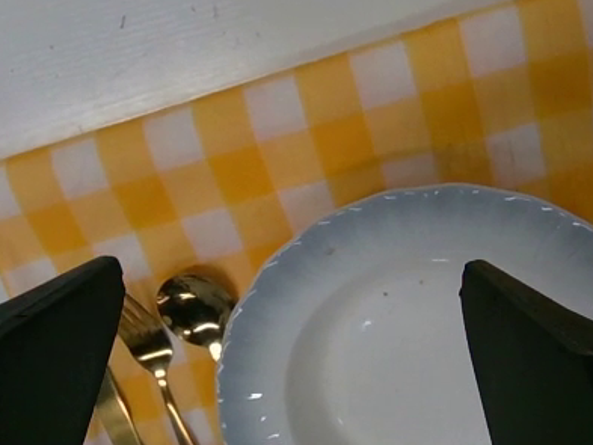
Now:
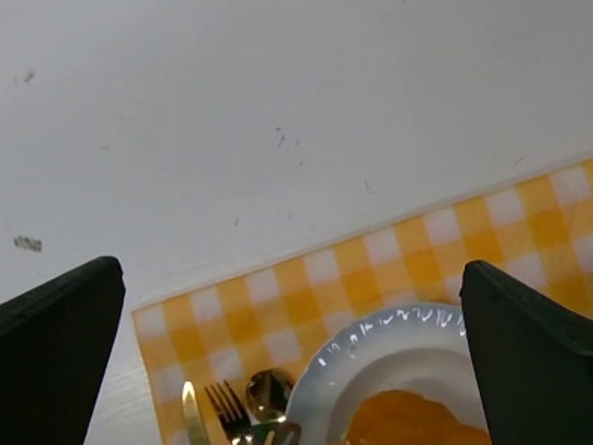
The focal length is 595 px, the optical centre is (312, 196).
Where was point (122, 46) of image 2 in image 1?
out of view
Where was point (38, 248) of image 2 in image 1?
out of view
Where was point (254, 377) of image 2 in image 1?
[170, 282]
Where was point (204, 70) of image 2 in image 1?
out of view
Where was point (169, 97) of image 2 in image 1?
out of view
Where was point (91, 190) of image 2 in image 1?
out of view
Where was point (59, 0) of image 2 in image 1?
out of view
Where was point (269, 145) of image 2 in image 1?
out of view
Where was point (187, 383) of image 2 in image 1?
hidden
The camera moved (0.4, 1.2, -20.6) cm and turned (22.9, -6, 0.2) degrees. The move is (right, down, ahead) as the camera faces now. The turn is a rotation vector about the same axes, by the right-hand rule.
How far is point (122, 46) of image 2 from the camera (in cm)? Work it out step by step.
Same point in image 1: out of view, so can't triangulate
Depth: about 56.6 cm
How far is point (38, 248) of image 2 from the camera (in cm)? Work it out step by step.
Same point in image 1: out of view, so can't triangulate
Depth: about 54.5 cm
